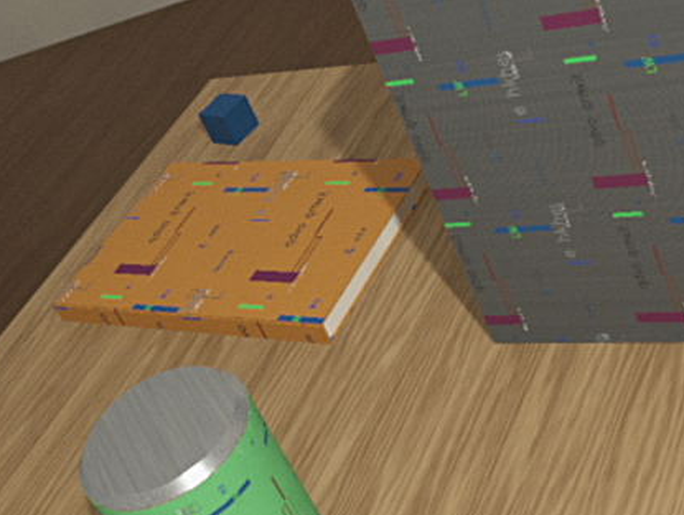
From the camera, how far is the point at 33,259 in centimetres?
268.1

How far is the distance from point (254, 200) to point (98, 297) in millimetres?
115

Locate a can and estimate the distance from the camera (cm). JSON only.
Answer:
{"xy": [211, 505], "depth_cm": 45.8}

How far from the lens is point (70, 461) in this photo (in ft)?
2.179

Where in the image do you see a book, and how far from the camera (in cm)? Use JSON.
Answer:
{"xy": [249, 248], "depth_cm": 73.2}

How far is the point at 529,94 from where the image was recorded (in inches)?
19.58

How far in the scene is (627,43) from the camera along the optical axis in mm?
465

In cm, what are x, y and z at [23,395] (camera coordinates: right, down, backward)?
(-19.1, 8.2, -72.9)

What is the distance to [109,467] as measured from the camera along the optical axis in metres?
0.471

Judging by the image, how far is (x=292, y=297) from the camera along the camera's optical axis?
0.678 m

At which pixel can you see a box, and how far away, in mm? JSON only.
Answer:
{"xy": [612, 104], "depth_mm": 486}

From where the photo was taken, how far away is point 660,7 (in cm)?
44.9

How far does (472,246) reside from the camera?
568 mm

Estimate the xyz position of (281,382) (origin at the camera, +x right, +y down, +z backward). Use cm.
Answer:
(-3.2, 6.6, -64.9)

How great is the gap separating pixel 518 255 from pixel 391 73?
0.354 feet

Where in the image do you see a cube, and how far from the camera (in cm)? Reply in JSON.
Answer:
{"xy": [228, 119], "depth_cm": 85.7}

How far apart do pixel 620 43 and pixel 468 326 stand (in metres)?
0.203
